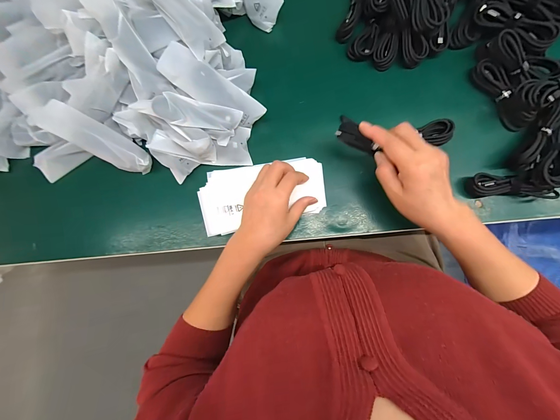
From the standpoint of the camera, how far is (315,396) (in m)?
0.168

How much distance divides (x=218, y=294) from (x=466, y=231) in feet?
1.002

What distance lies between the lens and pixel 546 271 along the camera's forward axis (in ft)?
3.444

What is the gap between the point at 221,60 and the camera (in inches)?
15.05

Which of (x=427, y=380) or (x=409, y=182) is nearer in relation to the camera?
(x=427, y=380)

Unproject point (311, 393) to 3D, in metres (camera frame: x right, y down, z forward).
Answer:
(0.022, 0.126, 0.170)

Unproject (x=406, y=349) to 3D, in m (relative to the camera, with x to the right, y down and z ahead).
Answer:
(0.093, 0.104, 0.183)

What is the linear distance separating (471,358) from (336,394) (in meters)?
0.097

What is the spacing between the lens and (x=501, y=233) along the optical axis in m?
0.849

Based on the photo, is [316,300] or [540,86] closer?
[316,300]

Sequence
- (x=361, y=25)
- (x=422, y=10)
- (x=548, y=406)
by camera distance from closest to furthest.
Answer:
(x=548, y=406) < (x=422, y=10) < (x=361, y=25)

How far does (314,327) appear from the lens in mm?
208

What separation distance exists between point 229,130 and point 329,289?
267 mm

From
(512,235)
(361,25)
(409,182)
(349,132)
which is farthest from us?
(512,235)

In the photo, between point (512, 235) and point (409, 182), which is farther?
point (512, 235)

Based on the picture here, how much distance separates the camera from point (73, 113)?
35.2 centimetres

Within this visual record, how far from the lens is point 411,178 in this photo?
27.2cm

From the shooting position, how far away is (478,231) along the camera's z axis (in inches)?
11.35

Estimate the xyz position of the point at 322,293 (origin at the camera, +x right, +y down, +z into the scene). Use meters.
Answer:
(0.040, 0.077, 0.230)

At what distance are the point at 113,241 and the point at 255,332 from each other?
0.323m

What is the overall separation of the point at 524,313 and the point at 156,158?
1.706 feet

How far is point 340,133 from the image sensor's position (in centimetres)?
31.9

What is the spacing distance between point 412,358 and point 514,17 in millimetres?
463
